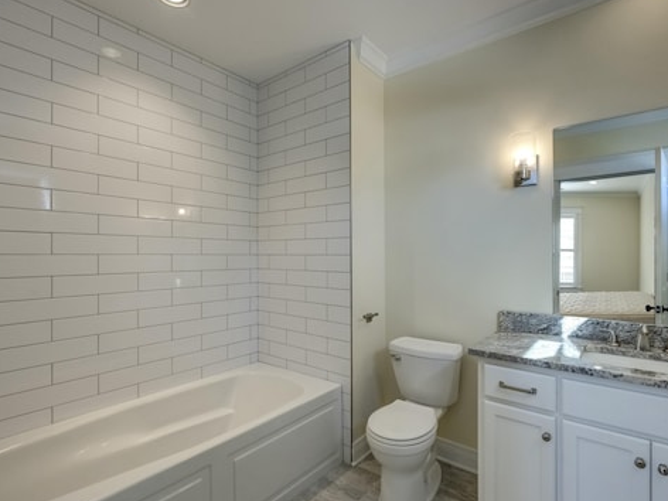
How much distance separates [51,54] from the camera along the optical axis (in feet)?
5.95

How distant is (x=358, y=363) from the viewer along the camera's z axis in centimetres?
223

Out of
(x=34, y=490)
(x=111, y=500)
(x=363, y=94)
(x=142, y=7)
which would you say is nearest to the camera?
(x=111, y=500)

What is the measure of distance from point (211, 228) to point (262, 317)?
30.7 inches

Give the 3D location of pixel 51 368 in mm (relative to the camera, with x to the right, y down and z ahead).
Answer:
(-1390, 592, 1754)

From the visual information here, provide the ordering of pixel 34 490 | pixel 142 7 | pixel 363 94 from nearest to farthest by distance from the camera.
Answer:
pixel 34 490 → pixel 142 7 → pixel 363 94

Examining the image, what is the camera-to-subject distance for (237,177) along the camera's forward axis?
2615 millimetres

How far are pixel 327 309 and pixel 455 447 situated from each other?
3.97 feet

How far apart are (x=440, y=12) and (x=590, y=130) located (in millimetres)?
1032

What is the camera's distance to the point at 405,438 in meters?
1.64

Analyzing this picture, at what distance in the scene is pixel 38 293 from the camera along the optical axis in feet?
5.69

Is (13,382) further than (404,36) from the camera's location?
No

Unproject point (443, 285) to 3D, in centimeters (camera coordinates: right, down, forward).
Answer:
(72, 23, 219)

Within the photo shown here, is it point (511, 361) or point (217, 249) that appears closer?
point (511, 361)

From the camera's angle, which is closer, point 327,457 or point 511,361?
point 511,361

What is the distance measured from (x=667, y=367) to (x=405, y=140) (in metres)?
1.85

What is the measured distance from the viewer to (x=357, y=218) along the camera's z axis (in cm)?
226

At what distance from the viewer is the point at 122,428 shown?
6.32ft

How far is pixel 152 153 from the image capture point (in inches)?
85.1

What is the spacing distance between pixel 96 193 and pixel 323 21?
1580 millimetres

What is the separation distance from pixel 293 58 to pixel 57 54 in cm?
130

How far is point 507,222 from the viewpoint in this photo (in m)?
1.96

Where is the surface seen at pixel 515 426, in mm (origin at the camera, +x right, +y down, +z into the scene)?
(780, 754, 1402)
